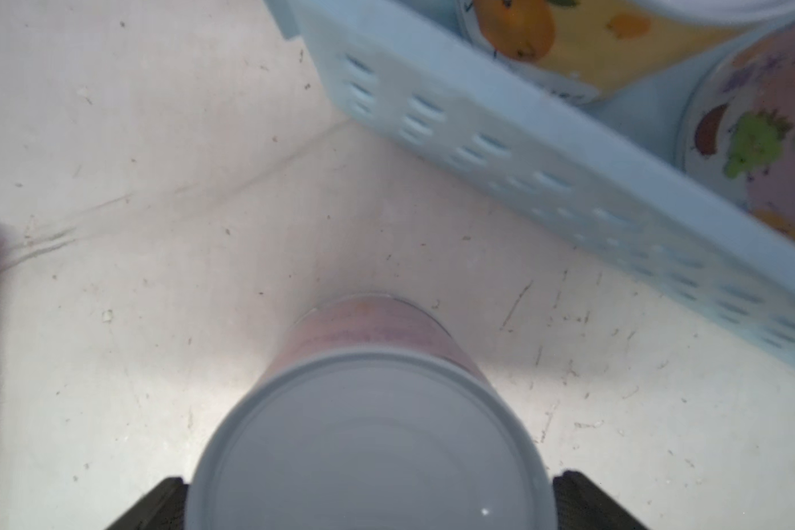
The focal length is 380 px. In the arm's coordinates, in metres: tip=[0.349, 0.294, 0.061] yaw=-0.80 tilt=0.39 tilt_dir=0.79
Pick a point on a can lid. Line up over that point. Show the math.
Can lid: pixel (369, 506)
Spot straight below the gripper: (371, 496)
Error right in the picture ≈ -0.001 m
Error up in the picture ≈ 0.008 m (measured in the arm's xy plane; from this camera angle, the point appears below the landing spot)
Picture right, in the arm's axes = (cos(yaw), sin(yaw)) = (cos(-0.80), sin(-0.80)) = (0.697, -0.717)
Picture up, in the arm's axes = (-sin(yaw), cos(yaw)) = (0.717, 0.697)
Move = error right × picture right + error up × picture up = -0.001 × (0.697, -0.717) + 0.008 × (0.717, 0.697) = (0.005, 0.006) m
New position = tip + move = (0.349, 0.294) + (0.005, 0.006) = (0.354, 0.300) m
Length of the move = √(0.005² + 0.006²) = 0.008 m
Lined up before the move (within 0.02 m)? 0.008 < 0.02, so yes
